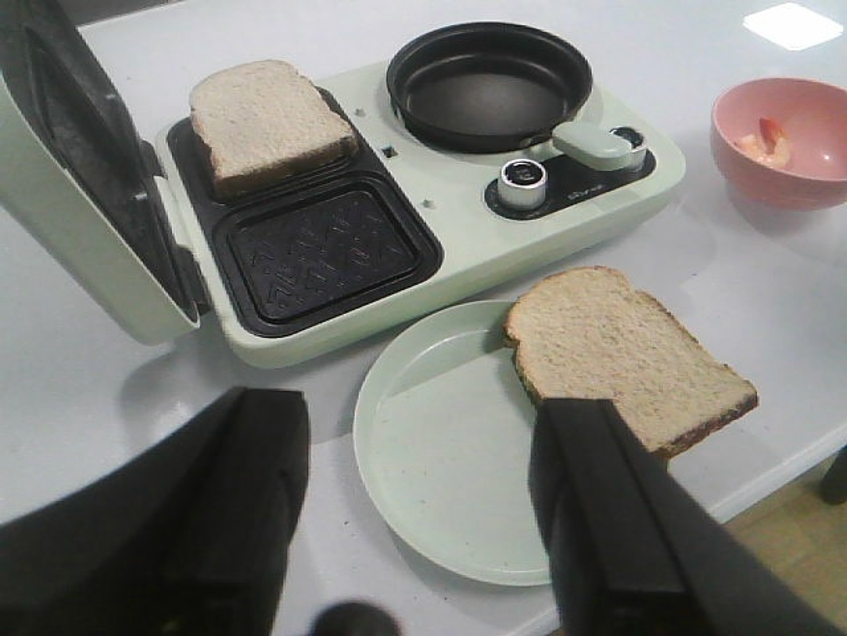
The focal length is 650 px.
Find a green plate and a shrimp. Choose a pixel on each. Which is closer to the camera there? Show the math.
Green plate: at (445, 414), depth ~ 41.0 cm
Shrimp: at (769, 146), depth ~ 55.1 cm
Depths: 41.0 < 55.1
Closer: green plate
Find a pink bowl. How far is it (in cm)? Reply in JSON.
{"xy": [810, 109], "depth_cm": 54.4}
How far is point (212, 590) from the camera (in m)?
0.074
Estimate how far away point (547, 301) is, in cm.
43.2
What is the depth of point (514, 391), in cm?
42.2
